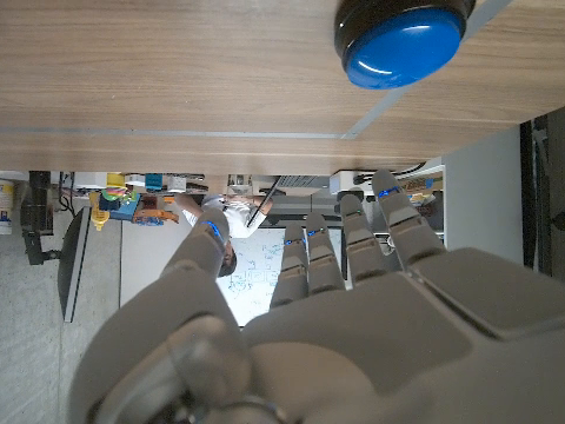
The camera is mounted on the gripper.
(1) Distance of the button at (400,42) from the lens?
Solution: 7.3 in
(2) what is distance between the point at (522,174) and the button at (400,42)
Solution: 82.1 in
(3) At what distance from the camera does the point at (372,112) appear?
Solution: 14.2 in
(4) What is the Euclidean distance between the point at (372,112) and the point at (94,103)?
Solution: 13.8 in
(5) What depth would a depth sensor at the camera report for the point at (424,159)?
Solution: 22.9 in
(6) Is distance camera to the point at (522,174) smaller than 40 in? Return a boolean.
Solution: False
